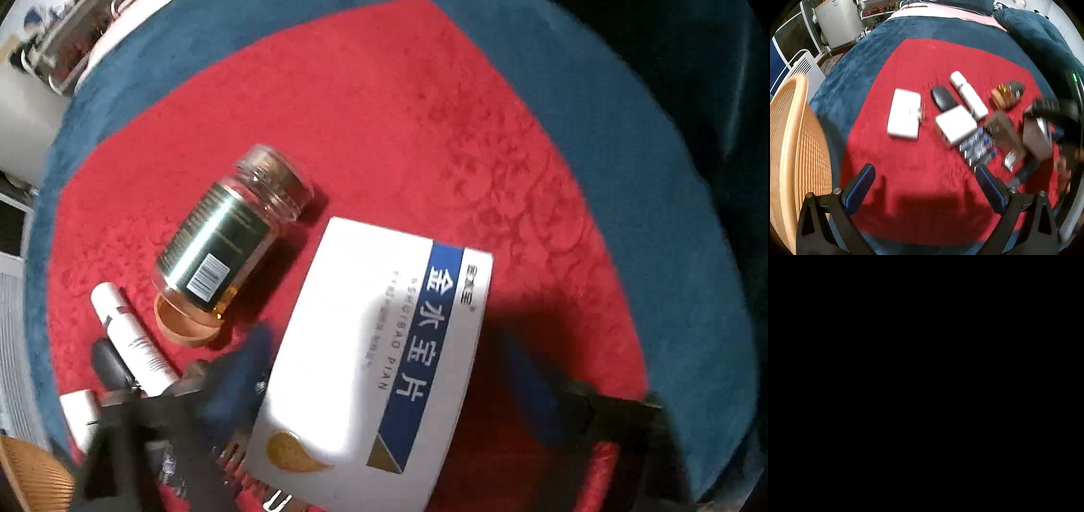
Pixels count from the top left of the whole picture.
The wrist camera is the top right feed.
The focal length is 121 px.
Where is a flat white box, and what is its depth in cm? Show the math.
Location: (905, 114)
Edge pixels: (890, 111), (921, 117)
Apparent span = sqrt((921 - 890)**2 + (117 - 111)**2) = 32 px
Physical span ~ 4.5 cm
Distance from the camera = focal length * physical span / apparent span = 121 * 4.5 / 32 = 17.0 cm
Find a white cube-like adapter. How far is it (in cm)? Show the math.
Location: (955, 125)
Edge pixels: (945, 111), (966, 138)
Apparent span = sqrt((966 - 945)**2 + (138 - 111)**2) = 34 px
Physical span ~ 4.5 cm
Distance from the camera = focal length * physical span / apparent span = 121 * 4.5 / 34 = 16.0 cm
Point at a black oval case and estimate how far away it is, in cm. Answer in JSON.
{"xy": [942, 98], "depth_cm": 18.0}
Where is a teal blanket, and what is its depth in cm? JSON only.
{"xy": [852, 78], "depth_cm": 19.5}
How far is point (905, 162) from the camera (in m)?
0.144
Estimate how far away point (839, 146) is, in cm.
14.1
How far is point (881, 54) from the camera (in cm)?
23.2
